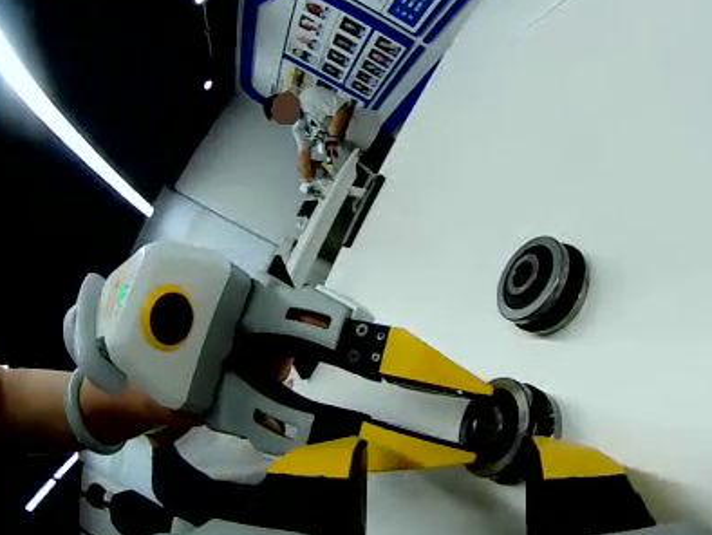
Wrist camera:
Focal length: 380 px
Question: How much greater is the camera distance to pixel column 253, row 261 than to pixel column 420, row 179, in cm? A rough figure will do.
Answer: about 393 centimeters

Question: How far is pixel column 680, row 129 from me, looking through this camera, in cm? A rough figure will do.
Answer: about 11 centimeters

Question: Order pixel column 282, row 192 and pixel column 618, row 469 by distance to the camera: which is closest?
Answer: pixel column 618, row 469

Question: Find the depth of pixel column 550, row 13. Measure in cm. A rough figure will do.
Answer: about 34 centimeters

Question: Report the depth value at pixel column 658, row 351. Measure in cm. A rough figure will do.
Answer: about 9 centimeters

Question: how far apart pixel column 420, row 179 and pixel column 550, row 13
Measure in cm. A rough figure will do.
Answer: about 27 centimeters

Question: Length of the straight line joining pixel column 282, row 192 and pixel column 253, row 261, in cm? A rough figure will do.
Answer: about 87 centimeters

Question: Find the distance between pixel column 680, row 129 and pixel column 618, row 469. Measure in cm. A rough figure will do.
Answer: about 14 centimeters

